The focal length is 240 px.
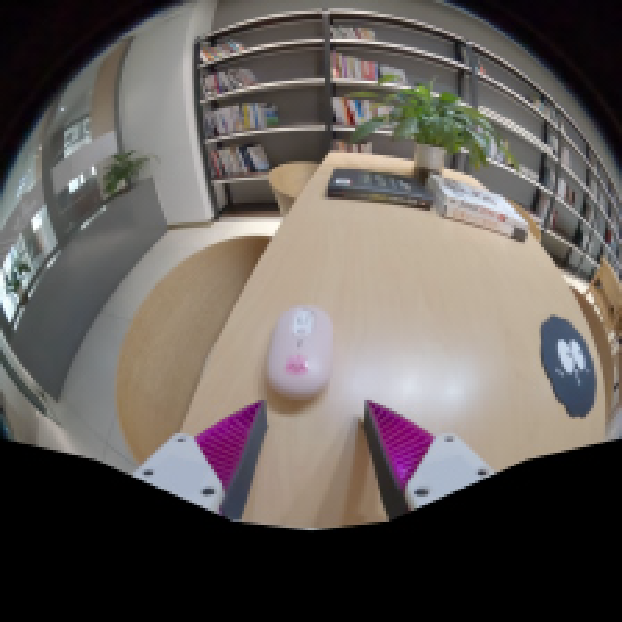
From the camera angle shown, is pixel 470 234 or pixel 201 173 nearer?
pixel 470 234

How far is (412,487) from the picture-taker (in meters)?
0.064

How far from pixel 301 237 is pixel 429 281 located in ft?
0.709

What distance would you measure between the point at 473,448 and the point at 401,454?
0.474 feet

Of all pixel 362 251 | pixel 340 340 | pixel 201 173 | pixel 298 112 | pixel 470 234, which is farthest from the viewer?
pixel 201 173

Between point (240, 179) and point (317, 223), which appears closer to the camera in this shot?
point (317, 223)

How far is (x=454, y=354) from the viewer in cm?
23.3

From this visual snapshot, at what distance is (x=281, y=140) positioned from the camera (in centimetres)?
177.0

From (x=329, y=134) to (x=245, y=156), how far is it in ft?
2.533

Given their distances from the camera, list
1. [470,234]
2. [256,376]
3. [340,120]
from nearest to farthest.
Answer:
[256,376] < [470,234] < [340,120]

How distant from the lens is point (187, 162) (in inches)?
64.54

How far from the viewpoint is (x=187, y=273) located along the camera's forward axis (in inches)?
15.71

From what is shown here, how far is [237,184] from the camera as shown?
7.145ft

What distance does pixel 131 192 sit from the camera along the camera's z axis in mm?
1548

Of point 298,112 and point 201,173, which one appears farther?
point 201,173

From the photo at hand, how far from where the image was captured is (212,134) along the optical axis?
1.603m

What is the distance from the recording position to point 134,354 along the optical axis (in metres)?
0.288

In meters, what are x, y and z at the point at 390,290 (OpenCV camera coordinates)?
(0.102, -0.026, 0.303)

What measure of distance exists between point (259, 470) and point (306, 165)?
1.024 meters

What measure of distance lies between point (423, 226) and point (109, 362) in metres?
1.783

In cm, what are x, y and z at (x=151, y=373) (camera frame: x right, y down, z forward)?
(-24.5, 9.7, 30.2)

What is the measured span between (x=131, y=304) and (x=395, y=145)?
2.477 metres

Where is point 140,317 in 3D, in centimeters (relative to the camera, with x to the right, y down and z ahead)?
(-27.1, 1.2, 31.4)
